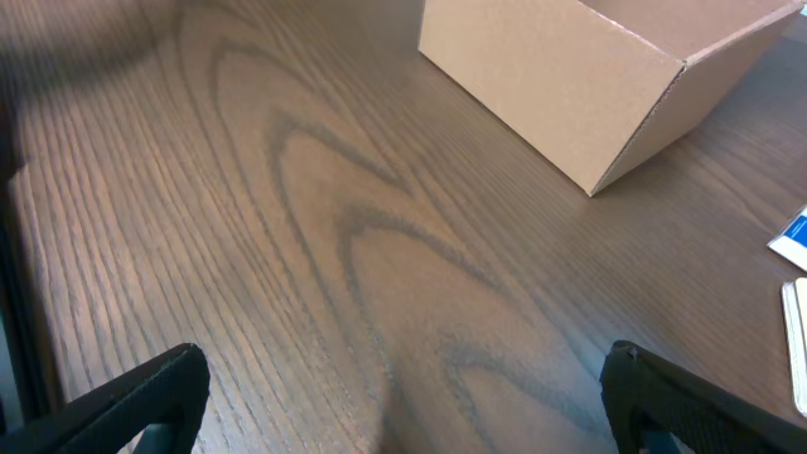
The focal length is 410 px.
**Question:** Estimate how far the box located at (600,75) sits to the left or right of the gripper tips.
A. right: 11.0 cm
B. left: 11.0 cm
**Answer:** A. right: 11.0 cm

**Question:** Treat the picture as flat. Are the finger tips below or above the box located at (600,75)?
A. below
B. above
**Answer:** A. below

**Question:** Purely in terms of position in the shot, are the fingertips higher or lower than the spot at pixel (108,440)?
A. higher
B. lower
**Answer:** A. higher

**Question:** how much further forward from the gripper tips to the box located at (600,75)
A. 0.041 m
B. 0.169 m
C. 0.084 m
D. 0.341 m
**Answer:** B. 0.169 m

